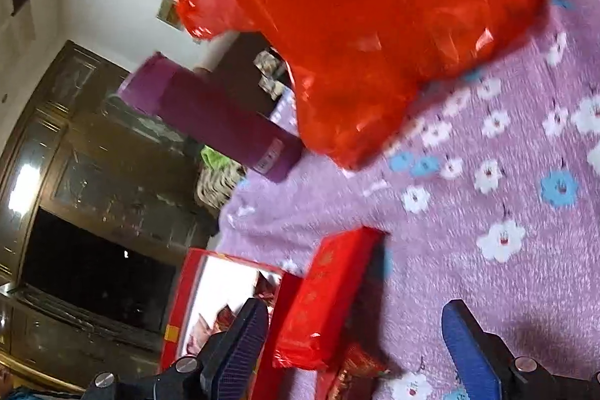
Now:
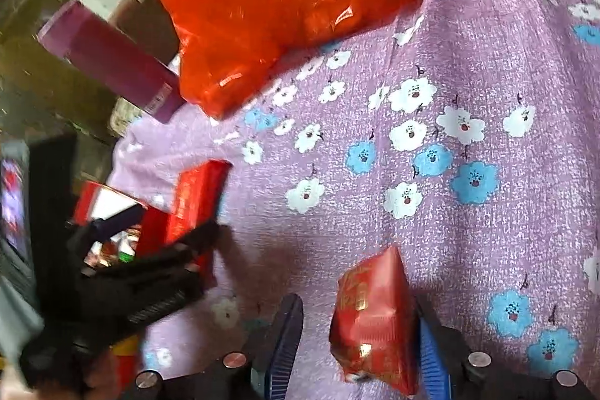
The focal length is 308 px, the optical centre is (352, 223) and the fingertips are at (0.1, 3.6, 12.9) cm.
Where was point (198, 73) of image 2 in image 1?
[326, 118]
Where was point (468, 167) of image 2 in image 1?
out of view
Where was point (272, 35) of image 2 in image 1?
[405, 70]
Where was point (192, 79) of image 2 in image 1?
[320, 126]
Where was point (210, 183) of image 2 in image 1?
[367, 243]
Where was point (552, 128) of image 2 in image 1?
out of view
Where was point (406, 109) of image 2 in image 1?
[595, 130]
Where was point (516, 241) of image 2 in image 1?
out of view
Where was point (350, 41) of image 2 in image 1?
[493, 68]
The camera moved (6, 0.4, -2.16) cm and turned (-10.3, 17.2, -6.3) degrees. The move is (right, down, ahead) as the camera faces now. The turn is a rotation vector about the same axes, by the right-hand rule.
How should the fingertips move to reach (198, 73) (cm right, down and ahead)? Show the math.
In image 1: (326, 118)
Lens distortion: too large to triangulate
Depth ~ 21.8 cm
Right of the camera ~ -13.2 cm
Down from the camera ~ -13.0 cm
From the fingertips = (right, down, depth) - fingertips = (-13.2, -13.0, 21.8) - (0.1, 3.6, 12.9) = (-13.3, -16.6, 8.9) cm
Would closing now pinch that exact spot? no
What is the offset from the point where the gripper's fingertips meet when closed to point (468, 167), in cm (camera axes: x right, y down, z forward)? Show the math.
In image 1: out of view, so can't triangulate
Depth ~ 14.3 cm
Right of the camera ~ 5.7 cm
Down from the camera ~ -2.8 cm
From the fingertips = (right, down, depth) - fingertips = (5.7, -2.8, 14.3) - (0.1, 3.6, 12.9) = (5.6, -6.4, 1.4) cm
Would closing now pinch that exact spot? no
